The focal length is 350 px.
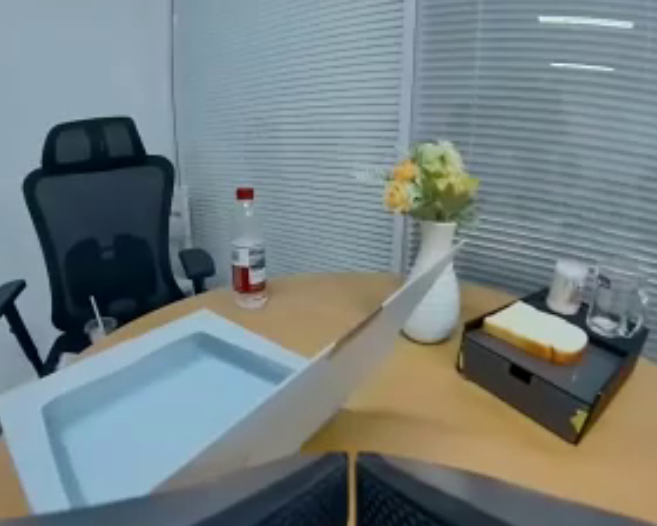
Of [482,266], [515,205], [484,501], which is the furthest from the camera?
[482,266]

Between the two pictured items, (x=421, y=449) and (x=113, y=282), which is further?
(x=113, y=282)

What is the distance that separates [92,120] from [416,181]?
1188 mm

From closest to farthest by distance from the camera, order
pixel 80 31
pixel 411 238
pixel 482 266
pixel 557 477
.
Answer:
pixel 557 477 < pixel 482 266 < pixel 411 238 < pixel 80 31

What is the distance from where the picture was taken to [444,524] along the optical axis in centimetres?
5.9

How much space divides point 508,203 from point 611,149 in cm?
26.4

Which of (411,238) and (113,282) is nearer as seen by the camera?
(411,238)

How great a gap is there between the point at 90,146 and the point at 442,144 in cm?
117.9

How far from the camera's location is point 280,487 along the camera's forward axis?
0.247 feet

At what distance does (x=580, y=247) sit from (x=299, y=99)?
901 millimetres

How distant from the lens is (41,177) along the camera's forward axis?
1.04m

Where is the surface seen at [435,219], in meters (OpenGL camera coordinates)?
(0.161, 0.067, -0.517)

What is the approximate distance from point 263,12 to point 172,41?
1.919 ft

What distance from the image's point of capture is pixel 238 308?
2.270 feet

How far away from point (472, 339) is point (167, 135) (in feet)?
5.12

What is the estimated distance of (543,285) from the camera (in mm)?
770

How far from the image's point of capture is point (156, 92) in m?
1.42

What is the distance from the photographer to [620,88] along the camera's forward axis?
0.56 metres

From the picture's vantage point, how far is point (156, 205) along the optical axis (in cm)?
123.0

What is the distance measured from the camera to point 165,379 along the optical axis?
0.47 m

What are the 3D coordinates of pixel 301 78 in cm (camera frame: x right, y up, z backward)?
(-9.0, 57.4, -104.2)

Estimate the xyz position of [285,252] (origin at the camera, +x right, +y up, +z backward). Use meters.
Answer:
(-0.158, 0.039, -1.281)

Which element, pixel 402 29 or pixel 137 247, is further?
pixel 137 247
